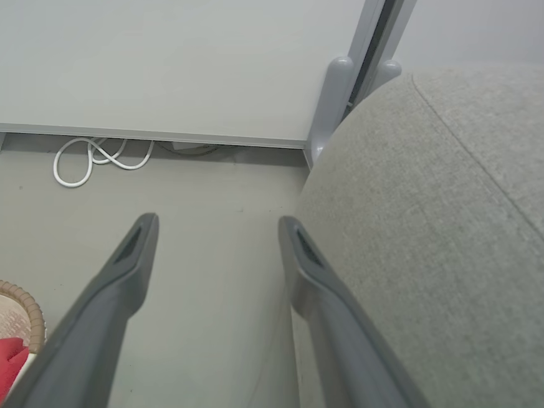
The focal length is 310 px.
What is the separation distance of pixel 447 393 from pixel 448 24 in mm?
543

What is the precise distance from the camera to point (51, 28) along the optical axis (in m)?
0.414

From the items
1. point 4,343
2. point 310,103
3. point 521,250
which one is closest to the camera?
point 521,250

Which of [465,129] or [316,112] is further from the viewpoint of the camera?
[316,112]

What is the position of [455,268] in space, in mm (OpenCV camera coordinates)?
(76, 27, 139)

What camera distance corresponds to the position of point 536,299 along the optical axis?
0.114 metres

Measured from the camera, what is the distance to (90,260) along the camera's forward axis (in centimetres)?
43.6

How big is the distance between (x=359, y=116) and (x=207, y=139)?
0.388 meters

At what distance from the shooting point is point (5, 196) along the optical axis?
48.5 centimetres

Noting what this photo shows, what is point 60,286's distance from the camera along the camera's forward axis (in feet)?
1.303

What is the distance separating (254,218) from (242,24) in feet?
1.029

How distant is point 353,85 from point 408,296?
1.559 ft

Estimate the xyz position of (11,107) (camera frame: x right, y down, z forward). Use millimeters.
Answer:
(-480, -182, 489)

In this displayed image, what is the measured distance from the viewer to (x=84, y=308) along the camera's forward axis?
0.209 ft

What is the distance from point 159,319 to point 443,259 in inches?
14.41

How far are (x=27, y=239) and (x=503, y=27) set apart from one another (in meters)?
0.818

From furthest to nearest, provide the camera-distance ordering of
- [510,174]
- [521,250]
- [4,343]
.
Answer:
[4,343] → [510,174] → [521,250]

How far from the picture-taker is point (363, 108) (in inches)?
10.50

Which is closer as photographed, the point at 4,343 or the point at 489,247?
the point at 489,247

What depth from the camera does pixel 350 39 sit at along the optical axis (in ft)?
1.620

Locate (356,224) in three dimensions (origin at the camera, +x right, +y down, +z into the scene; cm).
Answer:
(5.3, 1.3, 20.5)

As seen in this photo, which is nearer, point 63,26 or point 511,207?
point 511,207

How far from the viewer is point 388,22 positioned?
1.592ft
